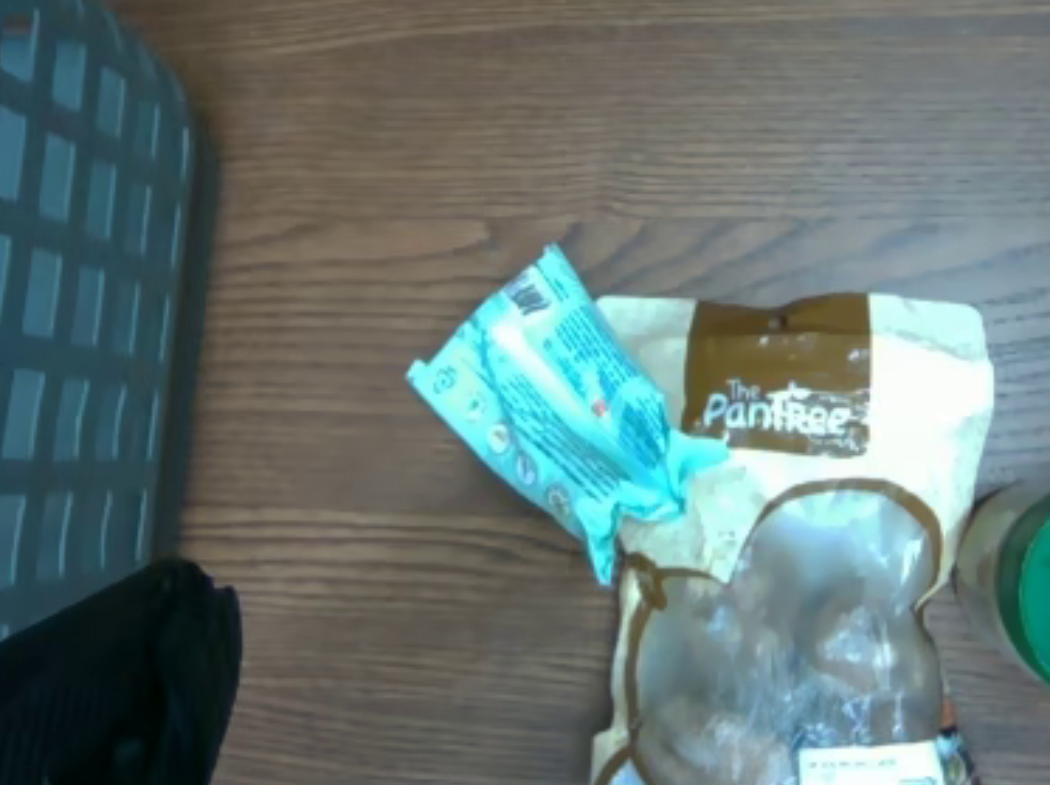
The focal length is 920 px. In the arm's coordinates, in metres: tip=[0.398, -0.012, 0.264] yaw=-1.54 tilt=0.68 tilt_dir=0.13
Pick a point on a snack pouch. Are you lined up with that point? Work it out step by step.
Snack pouch: at (778, 673)
Going straight down, the gripper lands at: (706, 533)
Error right in the picture ≈ 0.025 m
Error up in the picture ≈ -0.047 m
Picture right, in the arm's axes = (cos(yaw), sin(yaw)) = (cos(-1.54), sin(-1.54)) = (0.031, -1.000)
Picture up, in the arm's axes = (-sin(yaw), cos(yaw)) = (1.000, 0.031)
Move = error right · picture right + error up · picture up = 0.025 · (0.031, -1.000) + (-0.047) · (1.000, 0.031) = (-0.046, -0.026) m
Goal = tip + move = (0.398, -0.012) + (-0.046, -0.026) = (0.352, -0.038) m
Distance to move = √((-0.046)² + (-0.026)²) = 0.053 m
Lined up (within 0.02 m)? 0.053 ≥ 0.02, so no
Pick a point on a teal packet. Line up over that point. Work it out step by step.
Teal packet: at (533, 386)
Going straight down, the gripper lands at: (706, 533)
Error right in the picture ≈ -0.063 m
Error up in the picture ≈ 0.051 m
Picture right, in the arm's axes = (cos(yaw), sin(yaw)) = (cos(-1.54), sin(-1.54)) = (0.031, -1.000)
Picture up, in the arm's axes = (-sin(yaw), cos(yaw)) = (1.000, 0.031)
Move = error right · picture right + error up · picture up = -0.063 · (0.031, -1.000) + 0.051 · (1.000, 0.031) = (0.049, 0.065) m
Goal = tip + move = (0.398, -0.012) + (0.049, 0.065) = (0.447, 0.053) m
Distance to move = √(0.049² + 0.065²) = 0.081 m
Already lined up (within 0.02 m)? 0.081 ≥ 0.02, so no
